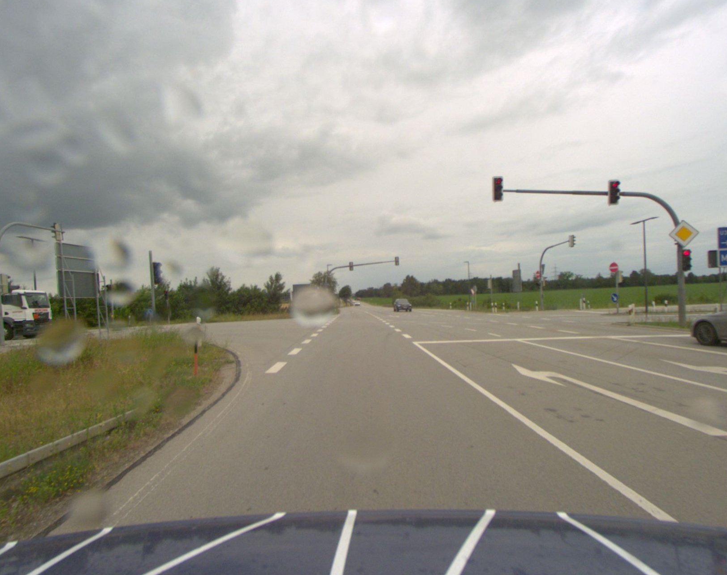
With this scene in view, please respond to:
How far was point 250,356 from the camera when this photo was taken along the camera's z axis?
1228 centimetres

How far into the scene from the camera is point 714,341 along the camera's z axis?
36.9ft

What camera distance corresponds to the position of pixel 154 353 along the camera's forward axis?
1126 centimetres

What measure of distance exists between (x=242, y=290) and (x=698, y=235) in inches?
1814

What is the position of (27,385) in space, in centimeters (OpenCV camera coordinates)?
(-632, 186, 740)

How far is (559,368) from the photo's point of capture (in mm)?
9212

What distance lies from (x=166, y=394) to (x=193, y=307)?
143 ft

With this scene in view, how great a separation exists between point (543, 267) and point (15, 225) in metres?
40.8

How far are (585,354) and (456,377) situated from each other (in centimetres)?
506

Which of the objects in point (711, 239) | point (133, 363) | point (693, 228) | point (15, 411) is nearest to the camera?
point (15, 411)

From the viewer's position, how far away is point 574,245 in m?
36.2

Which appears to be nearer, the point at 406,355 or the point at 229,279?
the point at 406,355

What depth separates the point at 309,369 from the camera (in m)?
9.71

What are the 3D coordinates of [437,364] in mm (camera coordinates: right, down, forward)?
(1777, 1916, 9981)

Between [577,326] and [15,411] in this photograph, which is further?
[577,326]

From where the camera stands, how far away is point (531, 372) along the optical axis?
8752mm

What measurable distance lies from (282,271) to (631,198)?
45.7 m

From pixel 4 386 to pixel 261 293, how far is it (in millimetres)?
46918

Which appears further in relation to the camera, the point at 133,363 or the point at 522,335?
the point at 522,335

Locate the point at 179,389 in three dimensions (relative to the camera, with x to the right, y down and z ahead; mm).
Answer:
(-3480, 1920, 7494)

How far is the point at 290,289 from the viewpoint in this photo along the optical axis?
188 ft

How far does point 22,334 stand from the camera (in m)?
23.4

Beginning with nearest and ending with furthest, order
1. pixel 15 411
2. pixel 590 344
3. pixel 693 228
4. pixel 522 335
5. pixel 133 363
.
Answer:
pixel 15 411 → pixel 133 363 → pixel 590 344 → pixel 522 335 → pixel 693 228
